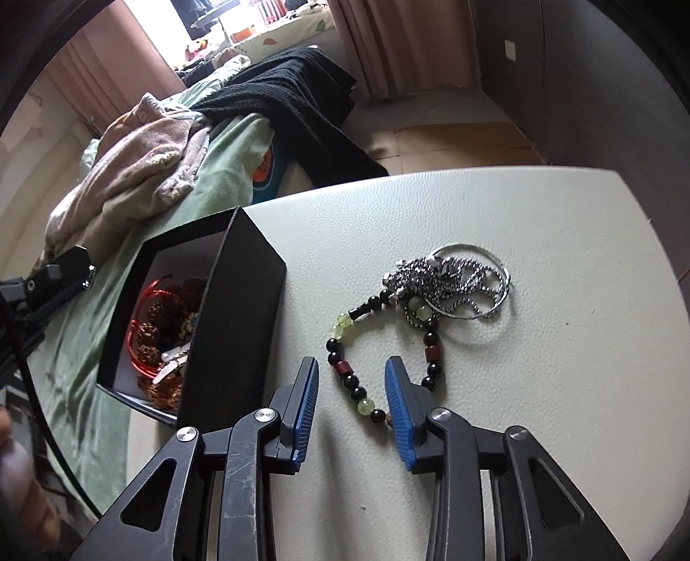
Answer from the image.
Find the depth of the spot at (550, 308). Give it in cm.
approximately 11.0 cm
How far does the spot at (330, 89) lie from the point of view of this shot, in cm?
approximately 73.2 cm
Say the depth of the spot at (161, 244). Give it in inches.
approximately 6.1 in
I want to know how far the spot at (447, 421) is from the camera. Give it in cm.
approximately 6.9 cm
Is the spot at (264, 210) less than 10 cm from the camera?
no
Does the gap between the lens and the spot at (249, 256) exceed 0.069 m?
yes
